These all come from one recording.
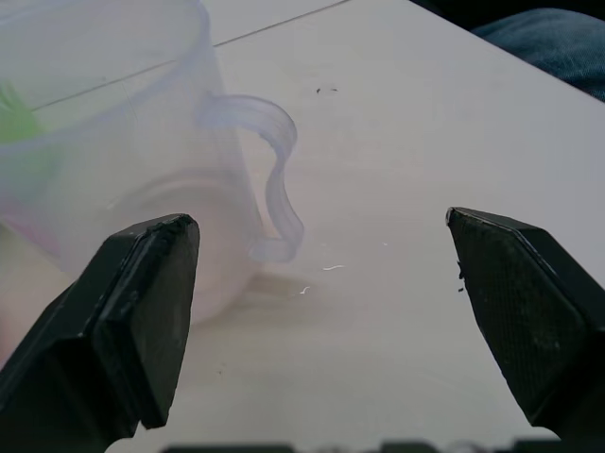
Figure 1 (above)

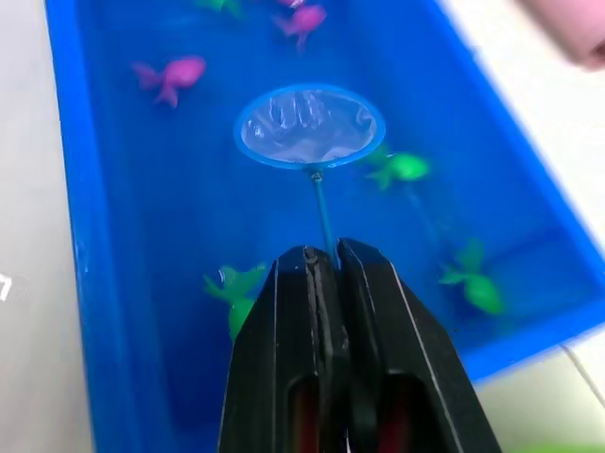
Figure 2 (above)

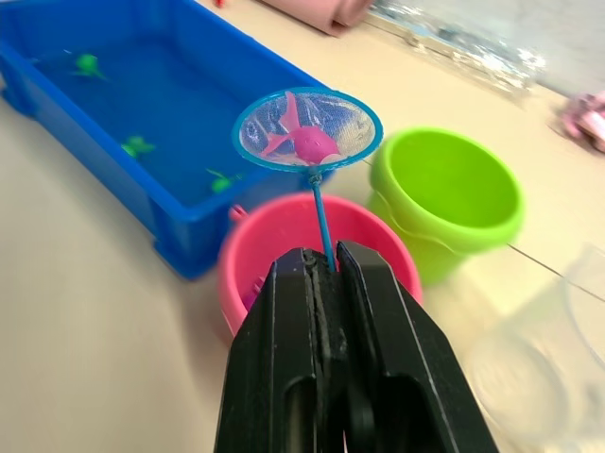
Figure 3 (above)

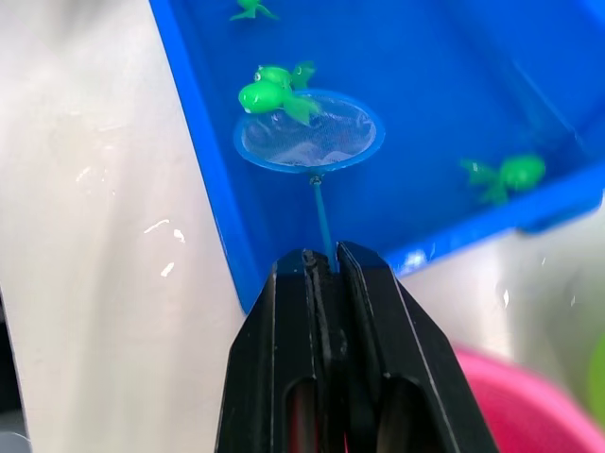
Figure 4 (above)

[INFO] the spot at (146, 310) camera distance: 23 cm
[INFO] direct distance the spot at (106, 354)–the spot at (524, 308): 24 cm
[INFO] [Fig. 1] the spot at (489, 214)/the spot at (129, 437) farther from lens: the spot at (489, 214)
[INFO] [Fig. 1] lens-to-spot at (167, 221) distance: 8 cm
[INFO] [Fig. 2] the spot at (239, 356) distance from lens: 6 cm
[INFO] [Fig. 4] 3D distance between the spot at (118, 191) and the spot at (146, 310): 9 cm
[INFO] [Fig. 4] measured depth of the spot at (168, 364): 22 cm
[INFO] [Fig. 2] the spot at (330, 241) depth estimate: 14 cm
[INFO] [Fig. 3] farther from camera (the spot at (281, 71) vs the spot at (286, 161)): the spot at (281, 71)
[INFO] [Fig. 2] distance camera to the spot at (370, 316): 6 cm
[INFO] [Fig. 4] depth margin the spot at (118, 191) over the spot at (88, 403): 4 cm
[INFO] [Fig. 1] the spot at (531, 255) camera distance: 7 cm
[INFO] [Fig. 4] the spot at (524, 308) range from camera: 20 cm
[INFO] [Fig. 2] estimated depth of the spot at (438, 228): 20 cm
